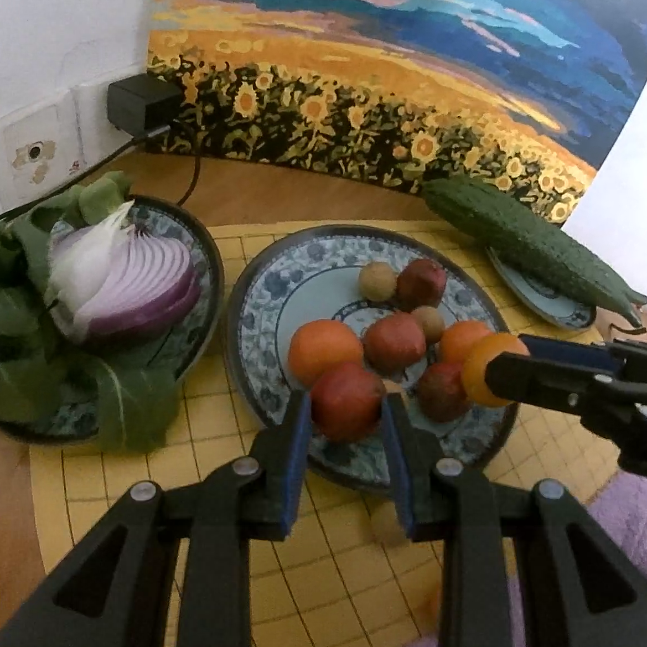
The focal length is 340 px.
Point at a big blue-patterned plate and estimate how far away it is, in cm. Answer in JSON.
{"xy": [258, 325], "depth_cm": 17.7}
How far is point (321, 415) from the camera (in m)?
0.122
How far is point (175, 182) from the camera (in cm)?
25.9
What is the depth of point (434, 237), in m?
0.291
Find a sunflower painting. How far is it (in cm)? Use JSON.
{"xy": [384, 47], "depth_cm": 22.0}
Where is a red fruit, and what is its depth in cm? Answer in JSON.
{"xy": [347, 402], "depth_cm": 12.1}
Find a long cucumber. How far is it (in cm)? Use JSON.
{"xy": [529, 244], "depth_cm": 24.9}
